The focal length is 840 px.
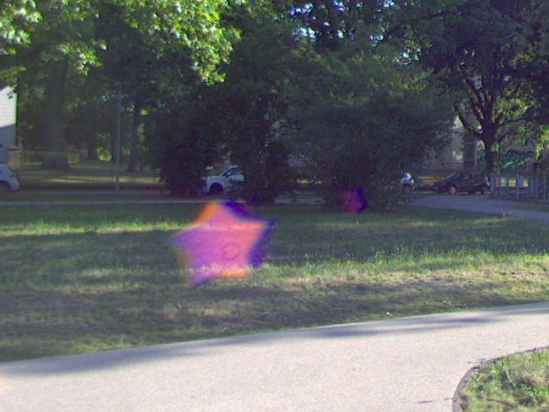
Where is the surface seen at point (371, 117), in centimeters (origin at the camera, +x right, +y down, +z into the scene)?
(241, -212, 2103)

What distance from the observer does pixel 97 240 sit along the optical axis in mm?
14963

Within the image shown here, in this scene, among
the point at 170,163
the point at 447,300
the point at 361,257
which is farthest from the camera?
the point at 170,163

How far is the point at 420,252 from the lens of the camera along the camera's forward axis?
41.8 ft

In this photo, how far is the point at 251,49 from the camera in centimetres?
2469

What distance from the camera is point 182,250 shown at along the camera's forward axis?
1370cm

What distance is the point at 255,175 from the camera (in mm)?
25691

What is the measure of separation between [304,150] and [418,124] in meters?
2.96

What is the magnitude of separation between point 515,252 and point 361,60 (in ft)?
42.6

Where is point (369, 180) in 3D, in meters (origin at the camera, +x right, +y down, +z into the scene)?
(2.55, -0.65, 22.75)

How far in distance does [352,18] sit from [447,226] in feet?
45.5

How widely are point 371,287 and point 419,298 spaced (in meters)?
0.64

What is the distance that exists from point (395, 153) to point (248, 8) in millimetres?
8920

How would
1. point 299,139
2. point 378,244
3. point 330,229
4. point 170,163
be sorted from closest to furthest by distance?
point 378,244 < point 330,229 < point 299,139 < point 170,163

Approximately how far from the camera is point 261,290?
9.22m

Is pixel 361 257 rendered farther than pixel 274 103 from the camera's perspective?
No

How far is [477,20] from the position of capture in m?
31.2

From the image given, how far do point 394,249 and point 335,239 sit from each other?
7.35ft

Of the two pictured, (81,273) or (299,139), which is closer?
(81,273)

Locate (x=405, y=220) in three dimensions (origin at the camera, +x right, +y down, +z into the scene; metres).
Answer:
(2.93, 0.34, 18.98)

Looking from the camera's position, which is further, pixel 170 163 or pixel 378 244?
pixel 170 163

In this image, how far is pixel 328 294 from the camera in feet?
29.4

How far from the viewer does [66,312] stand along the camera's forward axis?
809 cm
